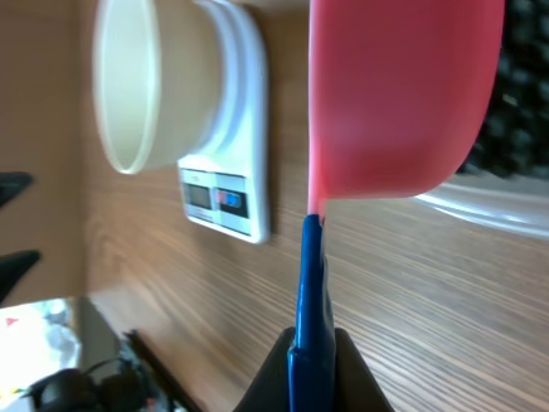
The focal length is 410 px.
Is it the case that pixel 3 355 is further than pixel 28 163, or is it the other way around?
pixel 3 355

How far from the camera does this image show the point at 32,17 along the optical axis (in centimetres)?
97.6

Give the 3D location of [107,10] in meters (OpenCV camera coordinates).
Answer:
(-0.151, -0.179, 0.385)

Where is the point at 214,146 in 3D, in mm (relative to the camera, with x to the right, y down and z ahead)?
(-52, -53, 374)

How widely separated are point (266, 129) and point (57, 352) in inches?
84.15

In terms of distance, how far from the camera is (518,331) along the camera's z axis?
197 mm

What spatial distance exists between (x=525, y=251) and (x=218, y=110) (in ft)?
0.82

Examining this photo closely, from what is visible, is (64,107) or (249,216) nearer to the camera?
(249,216)

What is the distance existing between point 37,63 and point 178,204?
69.1 centimetres

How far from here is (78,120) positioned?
104.4cm

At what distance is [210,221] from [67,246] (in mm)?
795

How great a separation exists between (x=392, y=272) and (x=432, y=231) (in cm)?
4.4

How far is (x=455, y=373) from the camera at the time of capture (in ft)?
0.75

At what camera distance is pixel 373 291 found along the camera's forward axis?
0.28 m

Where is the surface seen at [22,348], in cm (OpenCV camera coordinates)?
(-118.7, 67.3, 206.6)

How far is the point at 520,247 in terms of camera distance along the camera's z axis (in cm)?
19.2

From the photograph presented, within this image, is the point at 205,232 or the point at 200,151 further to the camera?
the point at 205,232

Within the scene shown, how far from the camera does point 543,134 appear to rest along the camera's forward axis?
147mm

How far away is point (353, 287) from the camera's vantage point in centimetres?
29.5

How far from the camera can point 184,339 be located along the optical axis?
1.908 ft

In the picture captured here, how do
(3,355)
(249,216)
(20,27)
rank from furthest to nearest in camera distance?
(3,355)
(20,27)
(249,216)

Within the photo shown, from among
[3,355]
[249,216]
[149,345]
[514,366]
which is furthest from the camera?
[3,355]

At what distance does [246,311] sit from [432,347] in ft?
0.74
